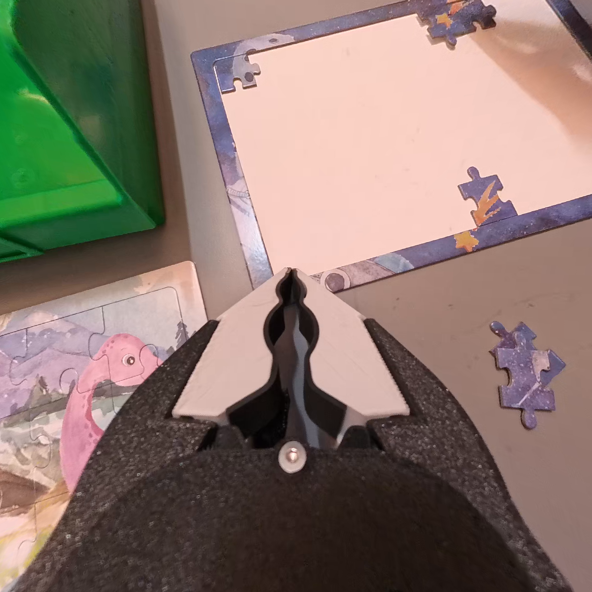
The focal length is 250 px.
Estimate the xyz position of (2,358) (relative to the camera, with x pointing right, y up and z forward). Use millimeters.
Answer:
(-172, -37, 146)

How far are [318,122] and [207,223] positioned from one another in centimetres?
10.8

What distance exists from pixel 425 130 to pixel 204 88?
0.547 feet

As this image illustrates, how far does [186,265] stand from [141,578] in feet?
0.47

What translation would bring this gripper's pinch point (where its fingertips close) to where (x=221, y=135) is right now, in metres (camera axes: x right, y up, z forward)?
(-0.054, 0.102, 0.026)

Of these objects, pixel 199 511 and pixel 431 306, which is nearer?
pixel 199 511

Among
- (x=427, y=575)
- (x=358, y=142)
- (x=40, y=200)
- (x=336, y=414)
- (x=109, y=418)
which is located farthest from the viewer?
(x=358, y=142)

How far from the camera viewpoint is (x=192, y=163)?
0.17 m

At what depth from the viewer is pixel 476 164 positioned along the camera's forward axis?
0.17 meters

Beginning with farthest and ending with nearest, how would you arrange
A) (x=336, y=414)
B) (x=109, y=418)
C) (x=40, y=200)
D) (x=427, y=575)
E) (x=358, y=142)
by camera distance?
(x=358, y=142) → (x=109, y=418) → (x=40, y=200) → (x=336, y=414) → (x=427, y=575)

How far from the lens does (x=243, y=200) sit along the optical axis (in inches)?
6.59

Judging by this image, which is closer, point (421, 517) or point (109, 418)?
point (421, 517)

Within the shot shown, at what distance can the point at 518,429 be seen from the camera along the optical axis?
13.4cm

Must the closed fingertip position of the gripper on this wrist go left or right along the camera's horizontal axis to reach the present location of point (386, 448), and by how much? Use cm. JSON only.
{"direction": "right", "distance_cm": 2.1}

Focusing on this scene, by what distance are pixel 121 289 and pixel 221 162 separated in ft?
0.35

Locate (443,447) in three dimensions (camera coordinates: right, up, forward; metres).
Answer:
(0.034, -0.035, 0.057)

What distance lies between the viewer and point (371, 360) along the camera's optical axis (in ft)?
0.26

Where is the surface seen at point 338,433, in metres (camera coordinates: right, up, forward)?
(0.013, -0.041, 0.073)

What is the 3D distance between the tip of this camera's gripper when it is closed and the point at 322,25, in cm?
20.8

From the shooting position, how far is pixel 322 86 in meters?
0.19

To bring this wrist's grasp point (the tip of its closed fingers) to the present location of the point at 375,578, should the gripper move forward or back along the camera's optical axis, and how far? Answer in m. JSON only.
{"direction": "back", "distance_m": 0.115}

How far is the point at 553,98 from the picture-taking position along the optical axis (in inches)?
7.05

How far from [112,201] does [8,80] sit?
20.2 cm

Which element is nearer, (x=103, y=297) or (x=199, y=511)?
(x=199, y=511)

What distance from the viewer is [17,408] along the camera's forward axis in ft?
0.46

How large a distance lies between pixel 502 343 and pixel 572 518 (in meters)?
0.09

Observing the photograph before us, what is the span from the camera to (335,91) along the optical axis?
0.608ft
